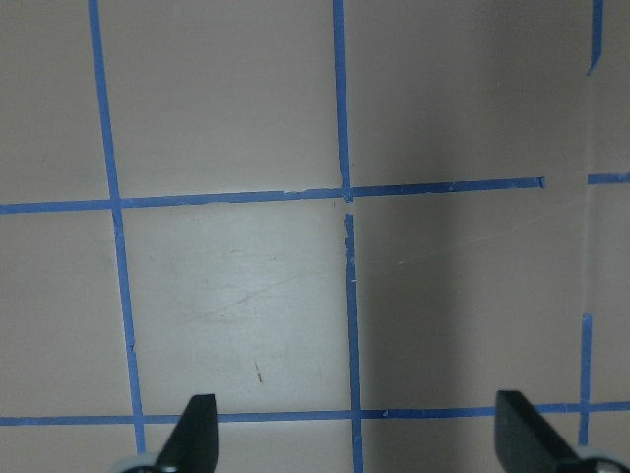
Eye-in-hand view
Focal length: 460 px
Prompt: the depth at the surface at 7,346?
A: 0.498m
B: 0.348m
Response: A

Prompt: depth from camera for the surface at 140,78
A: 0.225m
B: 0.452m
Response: B

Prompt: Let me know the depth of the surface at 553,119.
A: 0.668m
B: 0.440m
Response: B

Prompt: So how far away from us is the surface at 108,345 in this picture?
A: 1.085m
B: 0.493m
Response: B

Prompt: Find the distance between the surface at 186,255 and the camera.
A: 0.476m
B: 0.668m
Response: A

